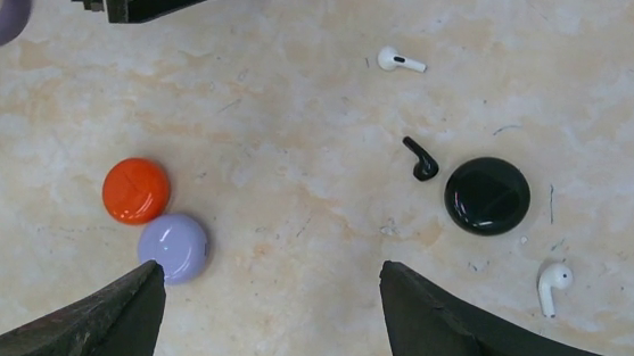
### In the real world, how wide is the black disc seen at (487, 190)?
Roughly 0.049 m

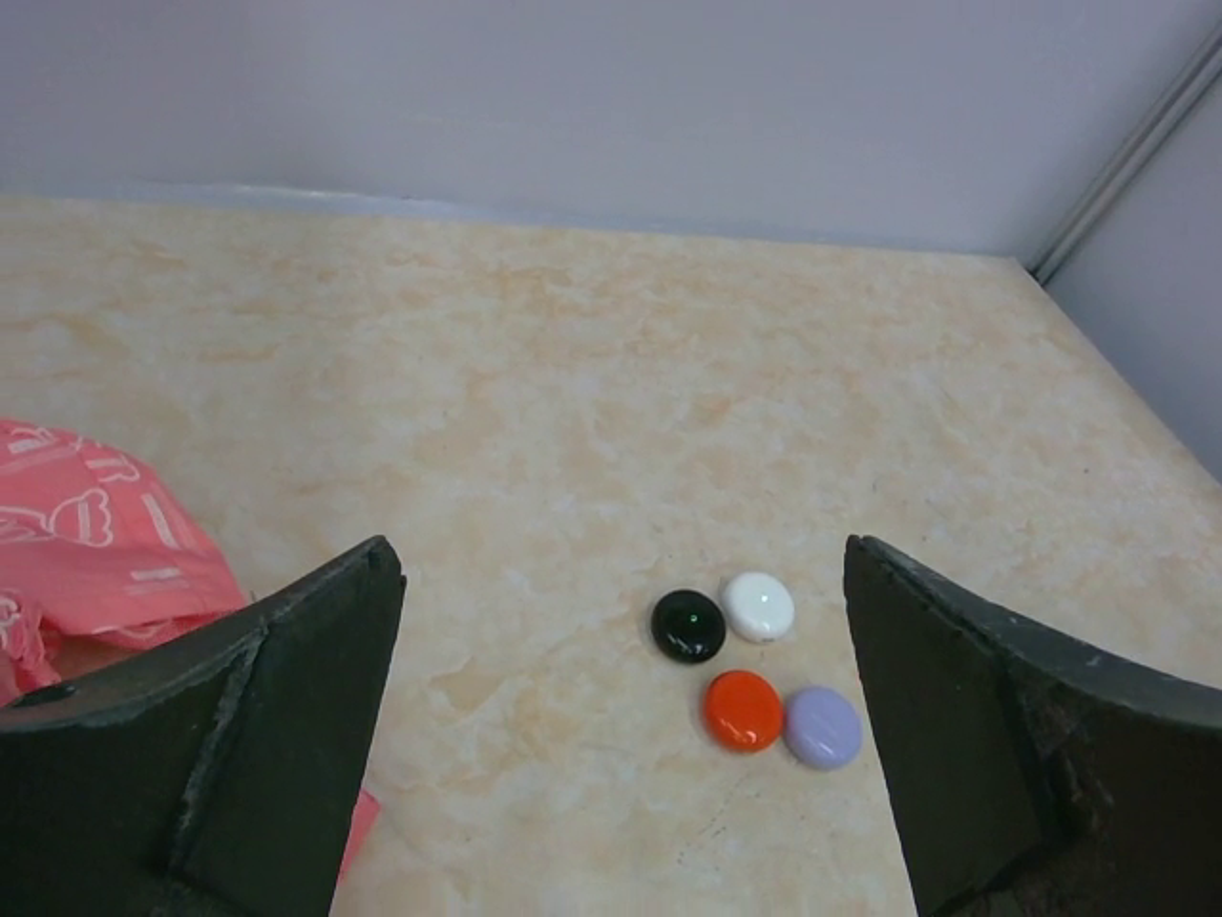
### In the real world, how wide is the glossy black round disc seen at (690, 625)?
Roughly 0.047 m

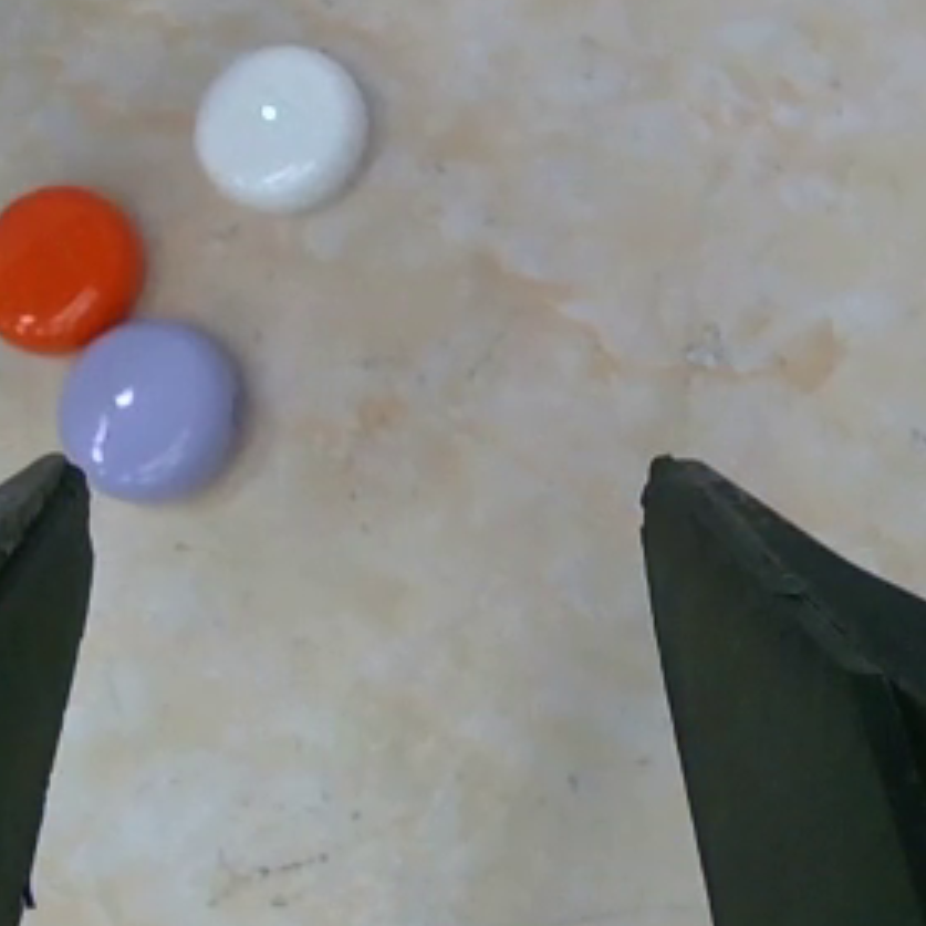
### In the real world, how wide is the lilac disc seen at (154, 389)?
Roughly 0.047 m

